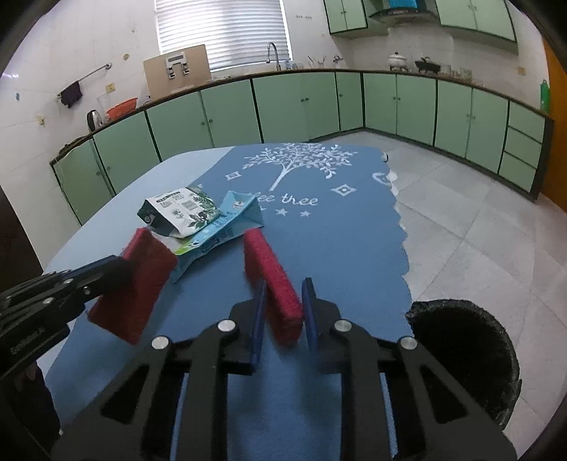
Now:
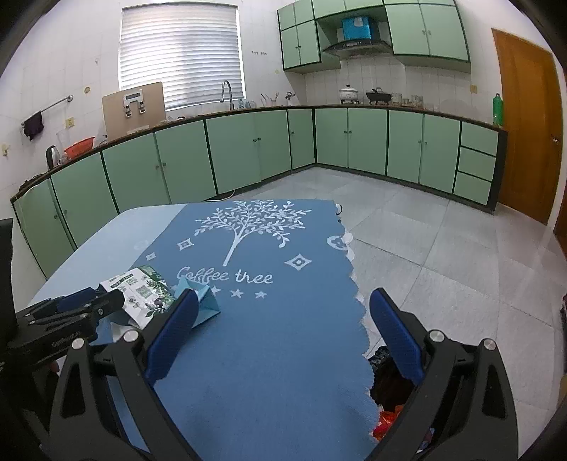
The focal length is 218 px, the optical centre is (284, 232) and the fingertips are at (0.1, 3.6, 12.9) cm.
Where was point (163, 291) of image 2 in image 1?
[208, 205]
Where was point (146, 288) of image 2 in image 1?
[192, 202]
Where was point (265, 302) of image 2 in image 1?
[309, 219]
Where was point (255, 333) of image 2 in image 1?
[297, 243]
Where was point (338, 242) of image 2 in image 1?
[383, 178]
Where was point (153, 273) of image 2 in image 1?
[200, 192]
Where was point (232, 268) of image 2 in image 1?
[278, 192]
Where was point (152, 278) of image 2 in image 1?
[198, 195]
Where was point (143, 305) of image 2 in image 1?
[187, 216]
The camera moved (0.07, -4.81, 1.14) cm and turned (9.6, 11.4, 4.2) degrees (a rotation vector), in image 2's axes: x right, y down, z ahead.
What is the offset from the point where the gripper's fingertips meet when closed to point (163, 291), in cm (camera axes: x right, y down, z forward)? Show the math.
Same point in image 1: (208, 205)
Lens distortion: too large to triangulate
Estimated depth ~ 19.9 cm
Right of the camera ~ -12.9 cm
Down from the camera ~ 6.3 cm
Offset = (right, down, depth) - fingertips = (-12.9, 6.3, 19.9) - (0.1, 3.6, 12.9) = (-13.0, 2.7, 7.0) cm
Between the fingers? no
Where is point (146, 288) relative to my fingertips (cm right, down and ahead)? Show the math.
Same point in image 1: (192, 202)
Lens distortion: too large to triangulate
Estimated depth ~ 19.4 cm
Right of the camera ~ -14.8 cm
Down from the camera ~ 6.0 cm
Offset = (right, down, depth) - fingertips = (-14.8, 6.0, 19.4) - (0.1, 3.6, 12.9) = (-14.9, 2.4, 6.5) cm
Between the fingers? no
